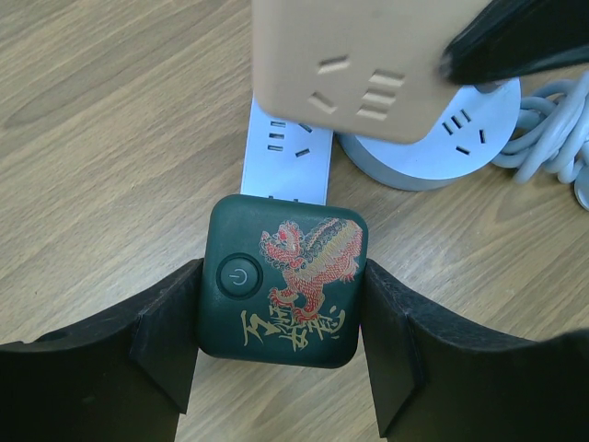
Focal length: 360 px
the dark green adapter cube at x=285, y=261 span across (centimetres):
5
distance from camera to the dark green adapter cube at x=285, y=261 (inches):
5
